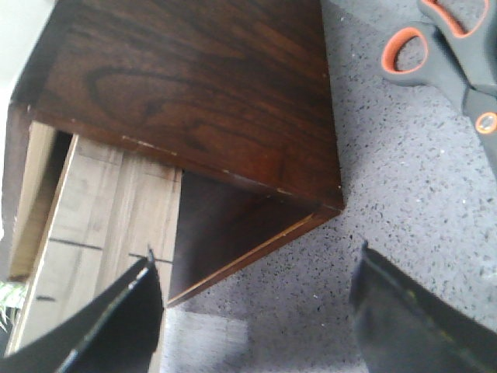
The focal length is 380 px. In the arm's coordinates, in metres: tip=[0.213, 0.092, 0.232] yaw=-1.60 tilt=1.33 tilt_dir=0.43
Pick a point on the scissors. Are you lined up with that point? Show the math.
Scissors: pixel (450, 54)
Spot straight below the gripper: (496, 332)
Offset right in the image ≈ 0.045 m, ignoring height (the point only appears left of the landing spot because of the viewpoint)
Offset up in the image ≈ 0.137 m
Image right, in the arm's axes = (cos(yaw), sin(yaw)) = (cos(-1.60), sin(-1.60)) = (-0.029, -1.000)
Image up, in the arm's axes = (-sin(yaw), cos(yaw)) = (1.000, -0.029)
Move = offset right × image right + offset up × image up = 0.045 × (-0.029, -1.000) + 0.137 × (1.000, -0.029) = (0.136, -0.049) m
Target = tip + move = (0.213, 0.092) + (0.136, -0.049) = (0.349, 0.043) m
Distance to move = √(0.136² + (-0.049)²) = 0.145 m
Lined up (within 0.02 m)? 0.145 ≥ 0.02, so no
